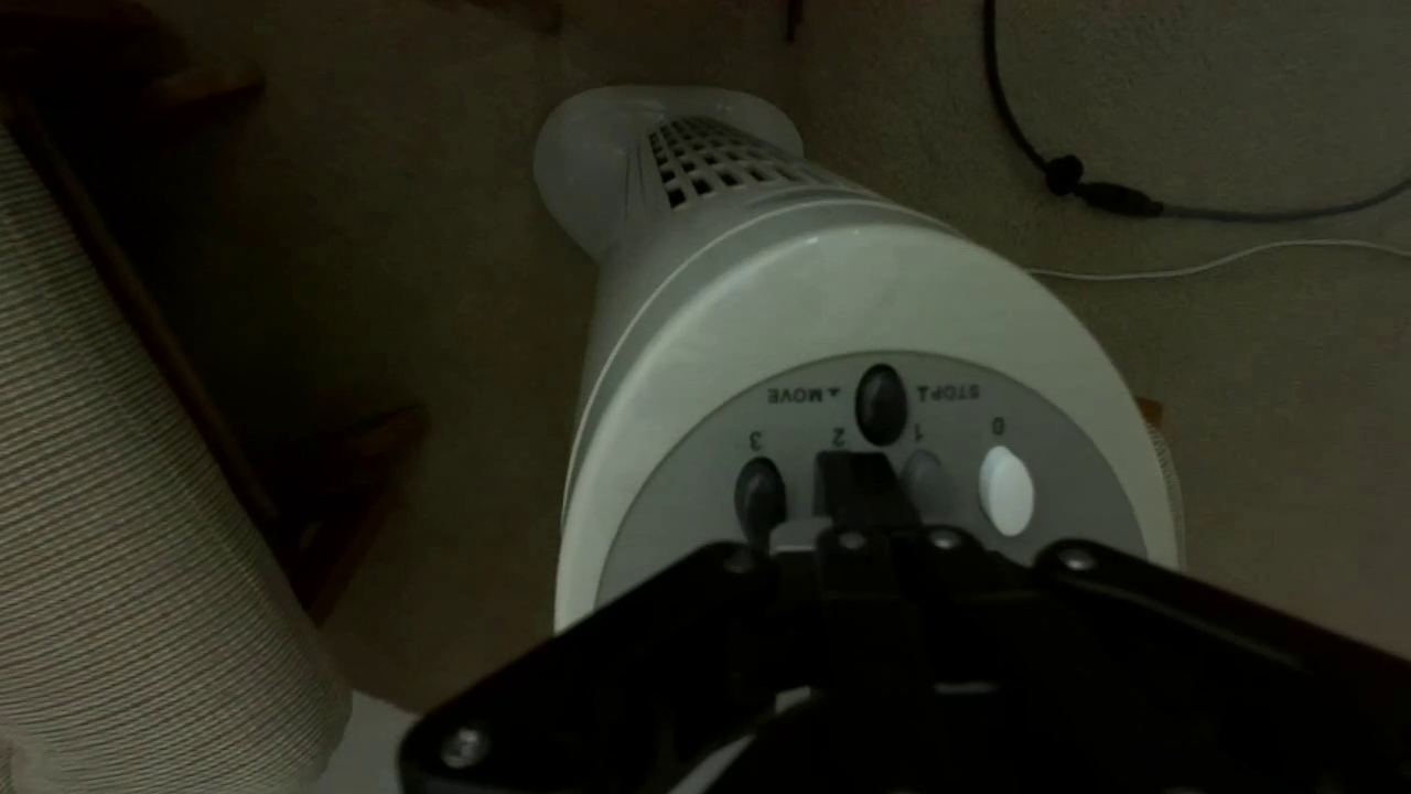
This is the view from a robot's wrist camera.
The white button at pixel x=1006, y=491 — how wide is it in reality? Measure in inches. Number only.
0.5
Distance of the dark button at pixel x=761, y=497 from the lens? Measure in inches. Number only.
6.5
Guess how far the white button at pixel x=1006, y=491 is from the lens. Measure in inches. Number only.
6.8
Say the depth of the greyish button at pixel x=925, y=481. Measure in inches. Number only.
6.6
